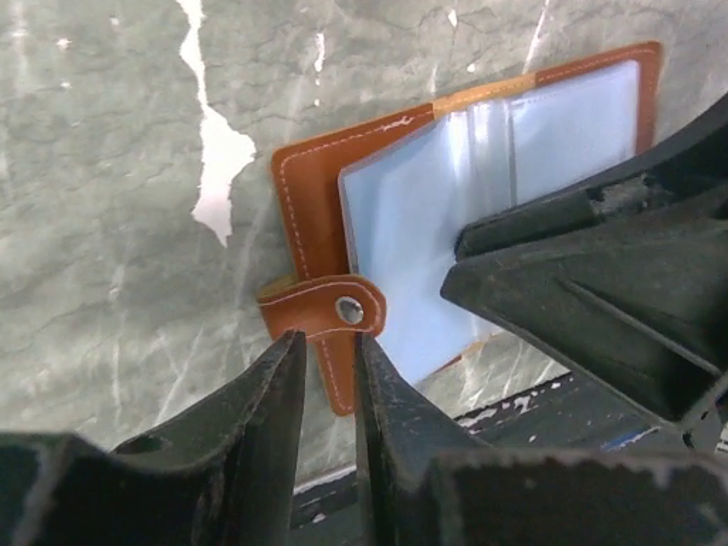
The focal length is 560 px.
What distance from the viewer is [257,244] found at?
174mm

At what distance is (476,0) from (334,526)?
20.9 cm

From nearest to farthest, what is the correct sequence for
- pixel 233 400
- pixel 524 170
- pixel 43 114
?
1. pixel 233 400
2. pixel 43 114
3. pixel 524 170

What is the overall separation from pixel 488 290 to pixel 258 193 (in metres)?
0.077

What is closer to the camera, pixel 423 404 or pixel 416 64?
pixel 423 404

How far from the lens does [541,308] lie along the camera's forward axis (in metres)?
0.171

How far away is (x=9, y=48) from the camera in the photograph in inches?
4.97

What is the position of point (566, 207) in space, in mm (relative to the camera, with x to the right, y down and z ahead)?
(67, -22, 185)

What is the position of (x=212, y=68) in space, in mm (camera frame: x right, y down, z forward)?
(-41, -55, 150)

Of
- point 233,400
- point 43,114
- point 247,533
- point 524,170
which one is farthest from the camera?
point 524,170

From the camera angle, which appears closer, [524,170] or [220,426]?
[220,426]

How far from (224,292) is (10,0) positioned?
92 mm

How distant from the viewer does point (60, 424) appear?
16.2 centimetres

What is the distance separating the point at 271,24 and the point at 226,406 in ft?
0.361

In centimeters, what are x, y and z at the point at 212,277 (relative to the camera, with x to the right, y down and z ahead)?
(-4.7, 0.1, 17.0)

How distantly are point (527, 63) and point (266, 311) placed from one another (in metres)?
0.128

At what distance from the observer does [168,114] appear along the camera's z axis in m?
0.148

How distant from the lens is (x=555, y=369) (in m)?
0.272

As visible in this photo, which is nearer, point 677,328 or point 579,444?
point 677,328

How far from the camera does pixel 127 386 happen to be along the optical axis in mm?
168

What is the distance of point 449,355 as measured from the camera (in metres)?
0.224

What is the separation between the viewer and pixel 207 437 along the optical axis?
78 millimetres

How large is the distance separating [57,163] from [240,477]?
113 millimetres
